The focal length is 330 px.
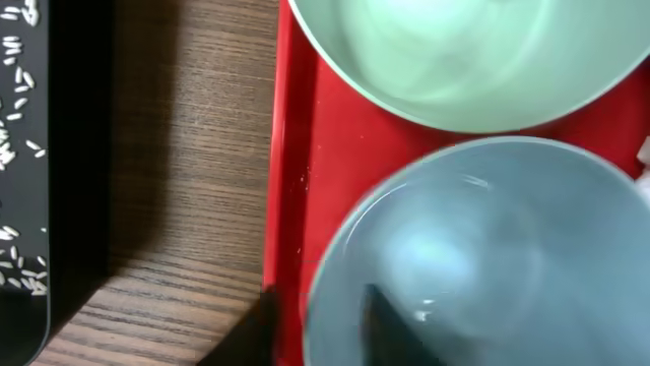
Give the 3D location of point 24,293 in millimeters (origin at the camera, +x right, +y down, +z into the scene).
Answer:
(-137, 50, 149)

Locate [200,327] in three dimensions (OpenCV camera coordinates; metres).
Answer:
(-0.059, 0.068, 0.155)

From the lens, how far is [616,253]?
106 mm

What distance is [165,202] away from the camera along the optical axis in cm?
14.7

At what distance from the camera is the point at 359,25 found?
135 millimetres

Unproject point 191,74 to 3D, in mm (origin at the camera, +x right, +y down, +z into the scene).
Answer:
(-57, -47, 140)

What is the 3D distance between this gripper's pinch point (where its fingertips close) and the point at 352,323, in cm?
2.7

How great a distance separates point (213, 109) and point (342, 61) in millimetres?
62

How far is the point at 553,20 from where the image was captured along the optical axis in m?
0.125

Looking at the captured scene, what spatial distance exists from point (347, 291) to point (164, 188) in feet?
0.303

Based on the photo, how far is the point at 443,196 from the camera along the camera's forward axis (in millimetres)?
123

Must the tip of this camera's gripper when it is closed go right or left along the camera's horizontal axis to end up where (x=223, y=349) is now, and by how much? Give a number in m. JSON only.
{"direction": "left", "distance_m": 0.018}

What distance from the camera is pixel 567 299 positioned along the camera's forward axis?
0.382 feet

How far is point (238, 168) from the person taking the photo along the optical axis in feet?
0.479

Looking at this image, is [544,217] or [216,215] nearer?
[544,217]

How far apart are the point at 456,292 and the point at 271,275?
7.5cm

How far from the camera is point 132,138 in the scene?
143mm

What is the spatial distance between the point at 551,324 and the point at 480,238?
0.038 m

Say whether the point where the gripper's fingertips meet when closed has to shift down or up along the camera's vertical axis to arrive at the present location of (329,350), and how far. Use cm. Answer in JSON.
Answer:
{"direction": "down", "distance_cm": 2.0}

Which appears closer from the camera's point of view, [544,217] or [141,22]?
[544,217]

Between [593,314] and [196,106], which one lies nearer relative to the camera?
[593,314]

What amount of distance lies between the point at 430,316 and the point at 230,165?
0.345ft

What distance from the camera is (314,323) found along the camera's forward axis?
102mm

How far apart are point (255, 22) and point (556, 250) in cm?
14.7

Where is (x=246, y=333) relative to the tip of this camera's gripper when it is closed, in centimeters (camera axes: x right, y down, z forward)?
(-1.5, -0.4, -3.0)
